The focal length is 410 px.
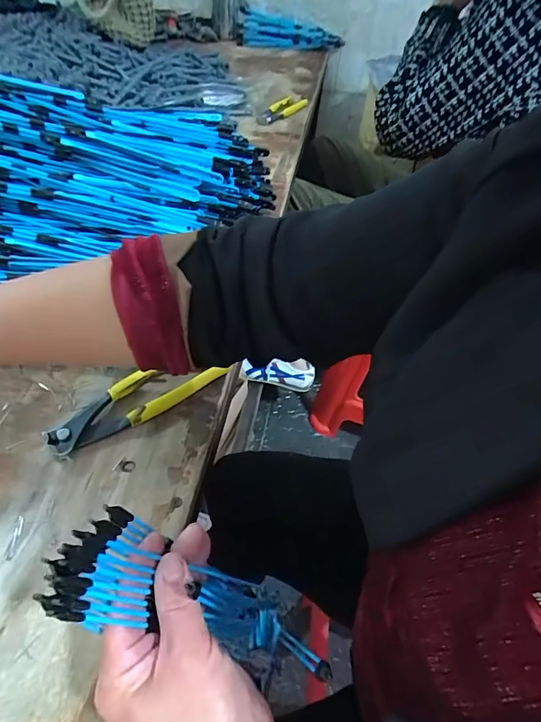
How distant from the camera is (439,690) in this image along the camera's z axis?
0.178m

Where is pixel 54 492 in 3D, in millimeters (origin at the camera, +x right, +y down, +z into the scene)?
(-161, 98, 309)

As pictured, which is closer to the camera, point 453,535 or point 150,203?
point 453,535

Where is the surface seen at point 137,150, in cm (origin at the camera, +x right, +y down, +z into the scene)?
(-14.1, -22.2, 43.8)

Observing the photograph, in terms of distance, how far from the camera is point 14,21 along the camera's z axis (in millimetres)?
1423

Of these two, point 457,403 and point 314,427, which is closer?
point 457,403

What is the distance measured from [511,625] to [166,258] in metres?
0.242

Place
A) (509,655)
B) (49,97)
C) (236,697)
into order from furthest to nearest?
(49,97) → (236,697) → (509,655)

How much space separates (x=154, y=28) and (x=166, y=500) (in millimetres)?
1300

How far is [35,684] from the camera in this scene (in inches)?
9.31

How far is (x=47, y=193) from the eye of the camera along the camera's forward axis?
41.3cm

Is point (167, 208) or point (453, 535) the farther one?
point (167, 208)

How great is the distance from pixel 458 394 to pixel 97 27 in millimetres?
1490

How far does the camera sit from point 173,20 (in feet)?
3.850

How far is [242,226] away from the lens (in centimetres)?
26.5

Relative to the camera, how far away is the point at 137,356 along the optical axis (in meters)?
0.275

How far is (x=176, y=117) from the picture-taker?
0.500 m

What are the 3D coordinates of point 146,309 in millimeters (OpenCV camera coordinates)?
(-75, -31, 250)

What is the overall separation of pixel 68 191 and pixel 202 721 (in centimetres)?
44.0

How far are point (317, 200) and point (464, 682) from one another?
0.856 m

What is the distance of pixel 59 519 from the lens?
0.297 m

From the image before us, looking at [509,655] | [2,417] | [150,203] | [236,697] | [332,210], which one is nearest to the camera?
[509,655]

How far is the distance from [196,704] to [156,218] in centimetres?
38.5
